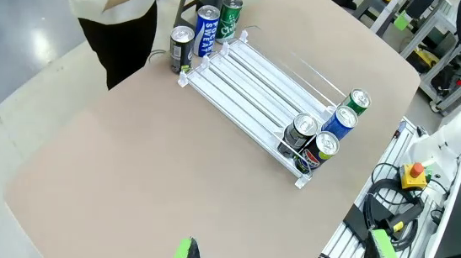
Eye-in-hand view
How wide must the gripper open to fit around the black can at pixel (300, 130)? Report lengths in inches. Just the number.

1.9

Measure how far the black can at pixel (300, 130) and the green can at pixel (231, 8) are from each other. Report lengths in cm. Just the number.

35.8

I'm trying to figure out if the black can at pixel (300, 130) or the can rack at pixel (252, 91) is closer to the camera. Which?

black can

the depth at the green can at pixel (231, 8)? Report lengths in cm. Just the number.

68.4

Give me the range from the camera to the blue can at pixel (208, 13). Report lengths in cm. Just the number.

64.9

